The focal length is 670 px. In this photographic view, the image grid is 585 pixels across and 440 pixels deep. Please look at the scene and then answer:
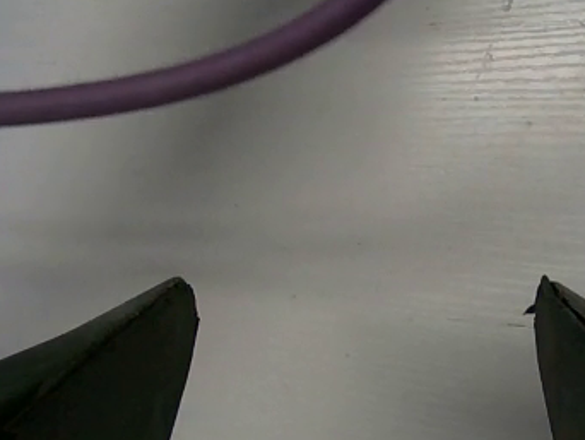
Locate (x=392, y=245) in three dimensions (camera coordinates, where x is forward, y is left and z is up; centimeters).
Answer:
(28.5, -4.3, -1.1)

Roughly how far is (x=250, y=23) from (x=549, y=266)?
173 mm

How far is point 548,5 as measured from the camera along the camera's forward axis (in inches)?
9.76

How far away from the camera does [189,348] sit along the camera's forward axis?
5.81 inches

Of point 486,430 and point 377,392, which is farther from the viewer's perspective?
point 377,392

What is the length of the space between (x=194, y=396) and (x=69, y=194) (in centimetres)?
12.6

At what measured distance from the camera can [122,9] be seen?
0.350 m

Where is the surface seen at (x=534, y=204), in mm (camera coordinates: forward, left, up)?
(254, -95, 6)

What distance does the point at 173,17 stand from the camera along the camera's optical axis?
0.335m

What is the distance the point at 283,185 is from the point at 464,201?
0.280ft

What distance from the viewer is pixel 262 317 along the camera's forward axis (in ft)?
1.045

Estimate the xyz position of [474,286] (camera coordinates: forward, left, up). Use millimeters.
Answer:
(268, -75, -27)

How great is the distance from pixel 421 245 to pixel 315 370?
0.077 meters

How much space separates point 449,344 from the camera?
274mm

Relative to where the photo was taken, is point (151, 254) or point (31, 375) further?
point (151, 254)

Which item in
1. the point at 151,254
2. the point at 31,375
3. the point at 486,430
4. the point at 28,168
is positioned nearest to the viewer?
the point at 31,375

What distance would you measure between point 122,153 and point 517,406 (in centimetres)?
22.7

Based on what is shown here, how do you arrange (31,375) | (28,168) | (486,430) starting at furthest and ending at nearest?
(28,168), (486,430), (31,375)

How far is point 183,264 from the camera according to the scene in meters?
0.339

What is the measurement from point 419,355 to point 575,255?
0.078 metres

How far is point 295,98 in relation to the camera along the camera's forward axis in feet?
1.000

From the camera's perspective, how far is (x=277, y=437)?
0.318 metres

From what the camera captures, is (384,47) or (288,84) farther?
(288,84)
